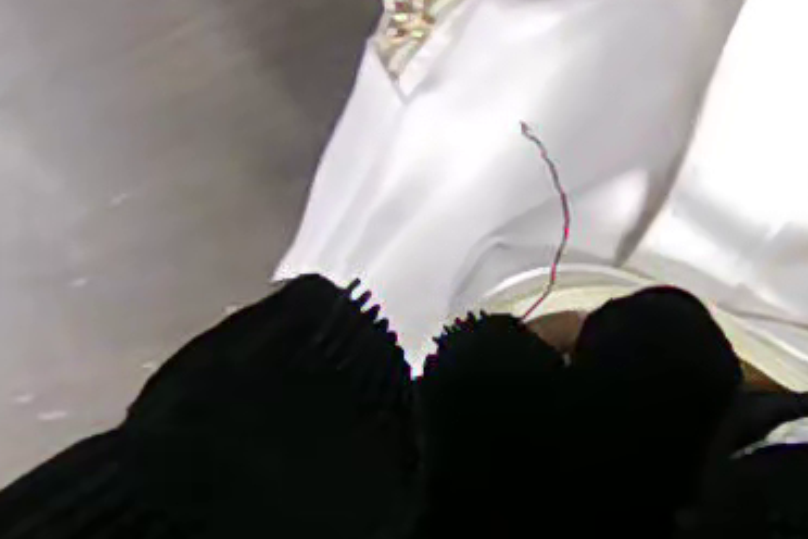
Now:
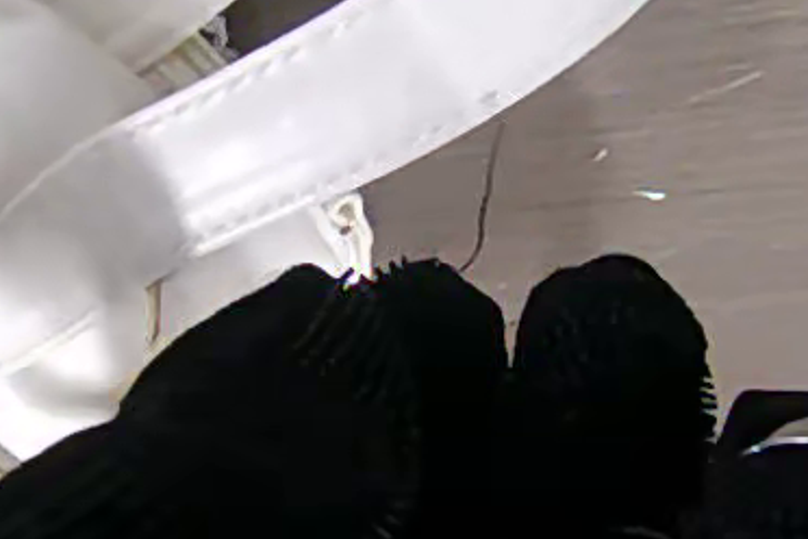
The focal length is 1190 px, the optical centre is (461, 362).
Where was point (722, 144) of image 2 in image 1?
out of view
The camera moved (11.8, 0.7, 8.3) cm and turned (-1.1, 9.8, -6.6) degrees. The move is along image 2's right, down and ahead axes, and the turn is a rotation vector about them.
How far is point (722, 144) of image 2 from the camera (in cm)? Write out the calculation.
Same point in image 1: out of view, so can't triangulate
Estimated depth ≈ 19.3 cm
